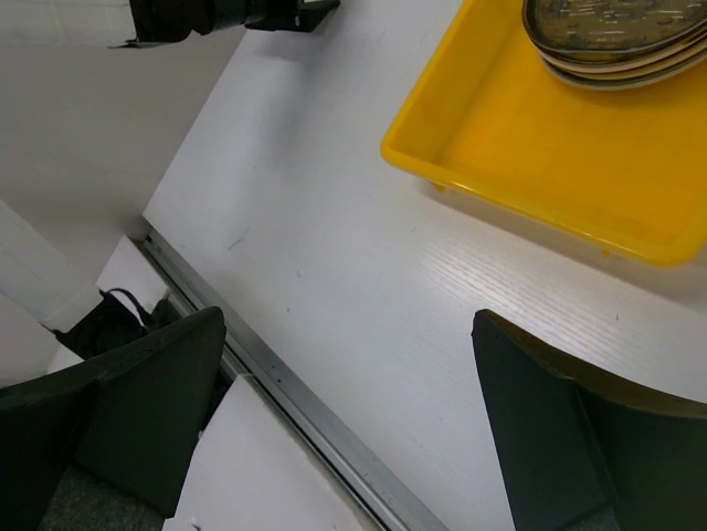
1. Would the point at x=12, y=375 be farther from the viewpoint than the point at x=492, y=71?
Yes.
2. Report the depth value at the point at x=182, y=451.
About 0.117 m.
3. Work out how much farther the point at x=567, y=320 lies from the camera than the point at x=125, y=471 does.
About 0.225 m.
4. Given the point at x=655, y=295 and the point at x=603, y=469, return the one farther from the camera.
The point at x=655, y=295.
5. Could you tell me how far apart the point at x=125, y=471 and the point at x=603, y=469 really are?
About 0.091 m.
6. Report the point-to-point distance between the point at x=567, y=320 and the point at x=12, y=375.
About 0.818 m.
